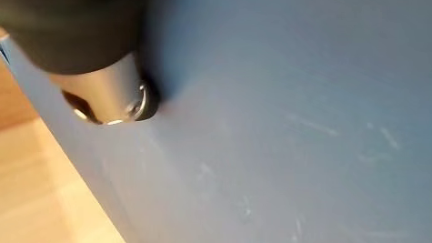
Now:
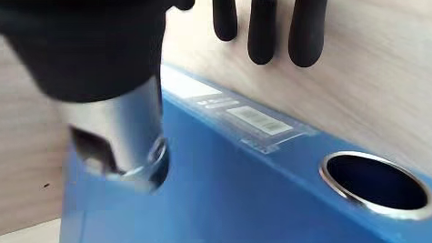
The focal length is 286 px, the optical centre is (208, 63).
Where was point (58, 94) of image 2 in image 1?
on the gripper
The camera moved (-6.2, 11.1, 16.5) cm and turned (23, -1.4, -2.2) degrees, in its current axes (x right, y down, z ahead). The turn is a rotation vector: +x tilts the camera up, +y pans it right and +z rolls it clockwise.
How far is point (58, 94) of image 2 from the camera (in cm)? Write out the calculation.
Match in image 1: it moves with the camera, so can't triangulate
Depth ≈ 6.7 cm
